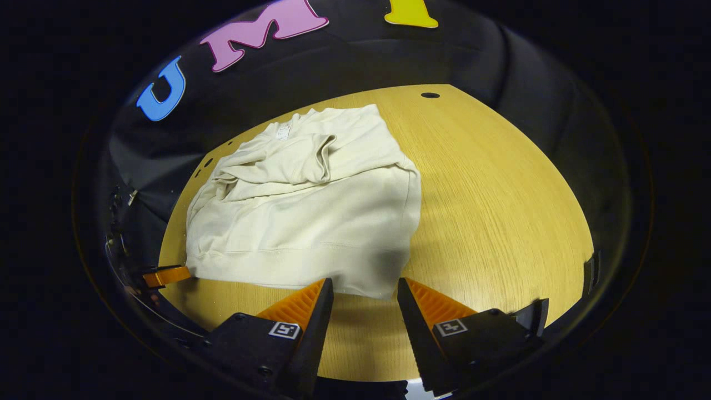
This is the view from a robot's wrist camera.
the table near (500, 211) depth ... 17 centimeters
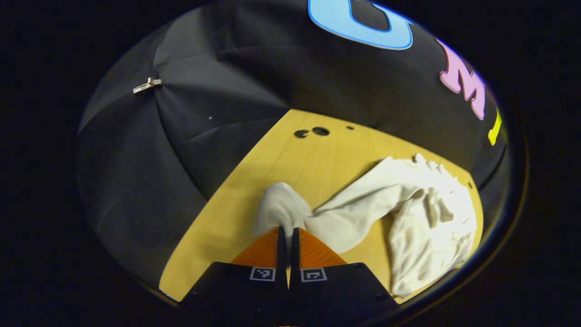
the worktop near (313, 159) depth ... 33 centimeters
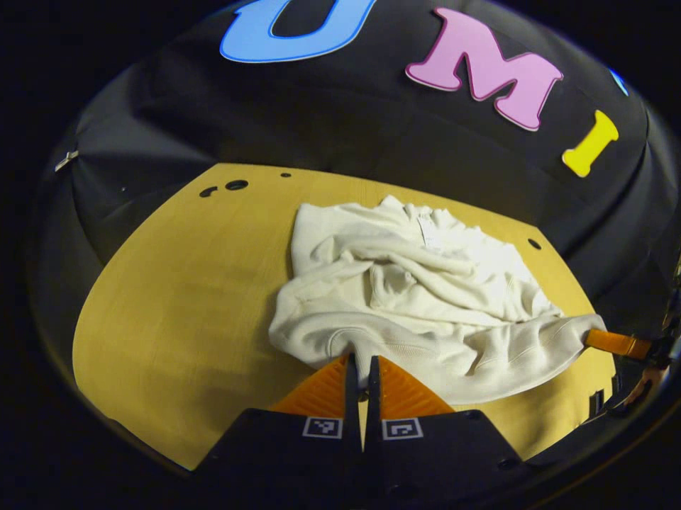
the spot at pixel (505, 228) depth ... 51 centimeters
